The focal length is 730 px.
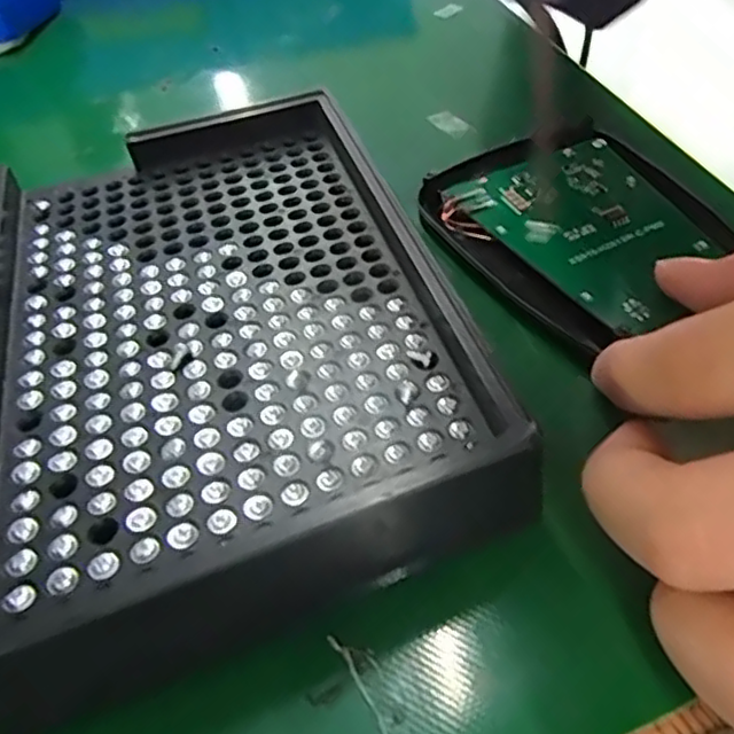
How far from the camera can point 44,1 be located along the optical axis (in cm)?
32.8

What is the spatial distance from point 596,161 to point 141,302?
12.4 cm

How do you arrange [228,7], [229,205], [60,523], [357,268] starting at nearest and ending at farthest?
[60,523]
[357,268]
[229,205]
[228,7]

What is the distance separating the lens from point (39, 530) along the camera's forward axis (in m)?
0.131

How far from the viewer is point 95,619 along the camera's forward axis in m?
0.107

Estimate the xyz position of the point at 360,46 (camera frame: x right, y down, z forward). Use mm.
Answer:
(-4, -180, 392)

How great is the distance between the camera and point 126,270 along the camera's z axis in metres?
0.176

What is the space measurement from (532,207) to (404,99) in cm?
25.5

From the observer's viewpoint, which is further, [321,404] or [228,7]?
[228,7]

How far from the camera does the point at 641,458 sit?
10.9 centimetres

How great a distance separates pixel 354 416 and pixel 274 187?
0.269 ft

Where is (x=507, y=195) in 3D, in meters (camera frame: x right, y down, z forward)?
(0.038, -0.046, 0.189)

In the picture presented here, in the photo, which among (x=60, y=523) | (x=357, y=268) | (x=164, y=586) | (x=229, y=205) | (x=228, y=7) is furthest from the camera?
(x=228, y=7)

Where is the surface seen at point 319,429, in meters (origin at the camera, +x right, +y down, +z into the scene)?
(-0.008, 0.010, 0.135)

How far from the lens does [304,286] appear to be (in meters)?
0.162

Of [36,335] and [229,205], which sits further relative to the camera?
[229,205]

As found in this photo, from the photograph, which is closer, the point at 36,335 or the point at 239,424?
the point at 239,424

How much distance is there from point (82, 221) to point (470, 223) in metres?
0.098

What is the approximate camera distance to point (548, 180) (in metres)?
0.191

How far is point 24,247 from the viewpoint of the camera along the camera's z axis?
0.187m

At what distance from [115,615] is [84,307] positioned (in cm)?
8.2

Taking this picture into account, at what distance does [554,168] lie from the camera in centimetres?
19.5

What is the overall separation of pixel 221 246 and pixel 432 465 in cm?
8.2
